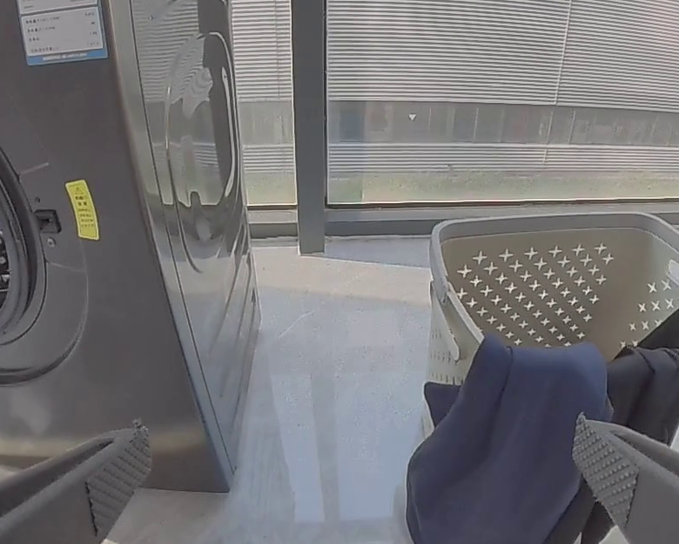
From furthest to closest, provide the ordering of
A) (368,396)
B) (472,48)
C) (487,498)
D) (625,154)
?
1. (625,154)
2. (472,48)
3. (368,396)
4. (487,498)

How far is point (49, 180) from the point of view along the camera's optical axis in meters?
0.331

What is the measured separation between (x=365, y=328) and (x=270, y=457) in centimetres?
33.7

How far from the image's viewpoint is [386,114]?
1.090 m

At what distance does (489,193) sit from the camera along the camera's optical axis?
1.238 meters

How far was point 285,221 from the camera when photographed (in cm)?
117.0

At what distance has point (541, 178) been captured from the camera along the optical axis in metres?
1.217

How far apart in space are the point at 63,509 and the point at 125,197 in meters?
0.308

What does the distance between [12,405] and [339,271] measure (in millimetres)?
731

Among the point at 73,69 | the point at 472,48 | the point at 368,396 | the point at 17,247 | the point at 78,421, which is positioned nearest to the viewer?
the point at 73,69

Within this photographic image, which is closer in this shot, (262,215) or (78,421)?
(78,421)

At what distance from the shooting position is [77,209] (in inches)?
13.37

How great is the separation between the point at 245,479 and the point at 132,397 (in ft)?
0.852

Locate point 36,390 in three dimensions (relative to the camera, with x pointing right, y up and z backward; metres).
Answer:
(-0.367, -0.153, -0.491)

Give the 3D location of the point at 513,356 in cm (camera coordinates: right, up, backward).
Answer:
(15.0, -7.6, -37.9)

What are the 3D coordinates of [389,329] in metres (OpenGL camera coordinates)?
(0.102, -0.120, -0.927)

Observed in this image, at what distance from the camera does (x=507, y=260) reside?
0.616 m

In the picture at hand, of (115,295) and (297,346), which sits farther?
(297,346)

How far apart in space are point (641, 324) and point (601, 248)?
14.3 cm

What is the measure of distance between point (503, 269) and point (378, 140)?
625mm

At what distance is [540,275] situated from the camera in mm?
636

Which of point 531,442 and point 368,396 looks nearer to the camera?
point 531,442

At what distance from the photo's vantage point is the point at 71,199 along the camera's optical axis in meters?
0.334
